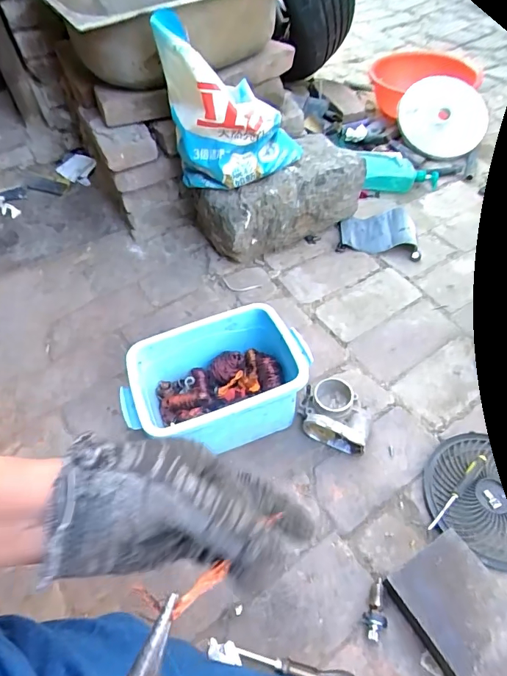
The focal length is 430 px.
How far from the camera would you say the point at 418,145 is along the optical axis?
1221mm

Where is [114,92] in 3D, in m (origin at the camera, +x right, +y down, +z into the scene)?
(-0.285, -0.504, 0.892)

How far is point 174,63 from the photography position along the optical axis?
0.772 m

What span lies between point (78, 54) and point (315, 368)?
884 mm

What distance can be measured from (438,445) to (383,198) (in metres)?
0.697

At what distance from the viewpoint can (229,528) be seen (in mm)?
222

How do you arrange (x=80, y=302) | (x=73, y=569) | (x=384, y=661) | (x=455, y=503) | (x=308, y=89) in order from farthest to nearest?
(x=308, y=89)
(x=80, y=302)
(x=455, y=503)
(x=384, y=661)
(x=73, y=569)

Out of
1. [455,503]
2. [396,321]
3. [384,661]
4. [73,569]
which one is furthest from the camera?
[396,321]

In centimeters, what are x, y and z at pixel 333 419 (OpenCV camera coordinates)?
(13.4, 13.5, 72.2)

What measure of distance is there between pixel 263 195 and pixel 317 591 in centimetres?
71.7

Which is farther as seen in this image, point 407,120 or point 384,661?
point 407,120

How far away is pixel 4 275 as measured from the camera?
1083 mm

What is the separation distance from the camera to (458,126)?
118.2 centimetres

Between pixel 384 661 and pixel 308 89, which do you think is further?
pixel 308 89

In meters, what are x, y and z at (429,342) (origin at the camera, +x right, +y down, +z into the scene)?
(0.351, 0.010, 0.865)

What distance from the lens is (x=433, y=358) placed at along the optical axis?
84.0cm

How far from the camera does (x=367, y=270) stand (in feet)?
3.246

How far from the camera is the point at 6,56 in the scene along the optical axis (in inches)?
46.32

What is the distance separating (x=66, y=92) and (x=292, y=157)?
63.3cm

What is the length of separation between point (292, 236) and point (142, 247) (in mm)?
388

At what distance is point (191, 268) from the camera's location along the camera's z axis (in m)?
1.047

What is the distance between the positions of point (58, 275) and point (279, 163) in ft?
1.977

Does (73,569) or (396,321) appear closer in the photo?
(73,569)
